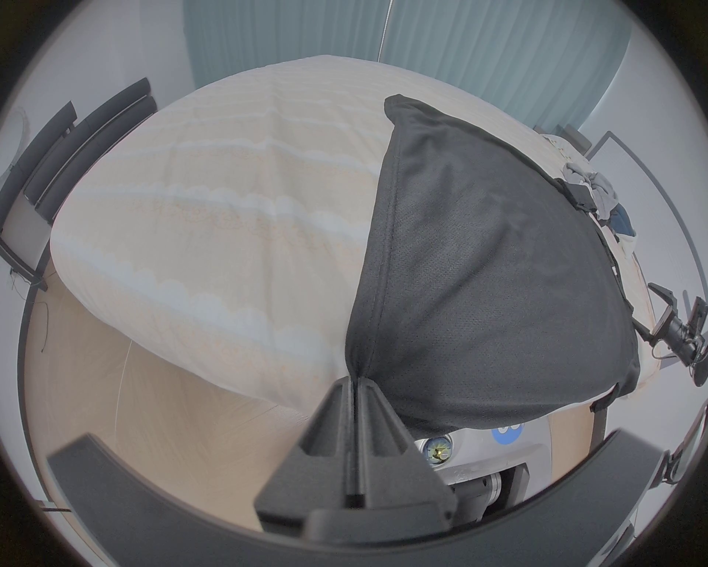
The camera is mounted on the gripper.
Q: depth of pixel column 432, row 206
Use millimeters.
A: The estimated depth of pixel column 432, row 206 from the camera is 139 mm.
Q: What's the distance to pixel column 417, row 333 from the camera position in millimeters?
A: Measured from the camera, pixel column 417, row 333 is 100 mm away.
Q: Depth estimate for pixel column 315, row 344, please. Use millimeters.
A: Along the camera's viewing axis, pixel column 315, row 344 is 93 mm out.
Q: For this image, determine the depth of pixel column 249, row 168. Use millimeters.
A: Pixel column 249, row 168 lies at roughly 134 mm from the camera.
